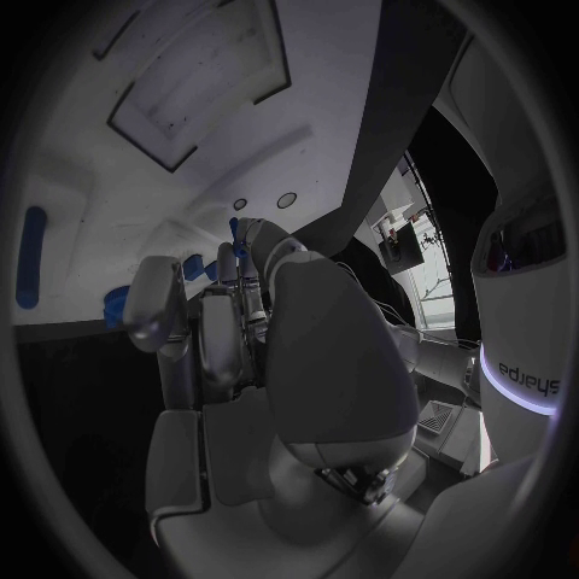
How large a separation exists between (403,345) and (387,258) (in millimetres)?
1481

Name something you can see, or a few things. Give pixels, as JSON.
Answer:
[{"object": "white housing", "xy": [526, 384]}]

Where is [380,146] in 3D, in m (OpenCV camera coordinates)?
(0.107, -0.127, 0.138)

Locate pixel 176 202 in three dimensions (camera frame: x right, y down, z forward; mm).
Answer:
(-78, -50, 96)

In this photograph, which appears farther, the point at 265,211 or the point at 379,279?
the point at 379,279

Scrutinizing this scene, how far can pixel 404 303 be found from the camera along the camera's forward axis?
138.4 centimetres

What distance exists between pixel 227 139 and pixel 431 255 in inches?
128.33

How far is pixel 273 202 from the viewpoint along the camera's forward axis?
15.3 cm

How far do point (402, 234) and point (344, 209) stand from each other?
156.5 cm

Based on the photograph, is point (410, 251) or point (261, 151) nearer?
point (261, 151)

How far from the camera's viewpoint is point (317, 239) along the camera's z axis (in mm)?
363

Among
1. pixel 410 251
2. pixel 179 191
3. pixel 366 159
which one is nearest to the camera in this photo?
pixel 179 191

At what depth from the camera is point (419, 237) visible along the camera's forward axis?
227.1cm

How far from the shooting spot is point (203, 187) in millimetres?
98

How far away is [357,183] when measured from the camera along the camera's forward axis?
20.0 centimetres

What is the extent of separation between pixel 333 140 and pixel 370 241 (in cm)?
162.6

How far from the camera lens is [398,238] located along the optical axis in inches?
55.63

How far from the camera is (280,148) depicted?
0.316 ft
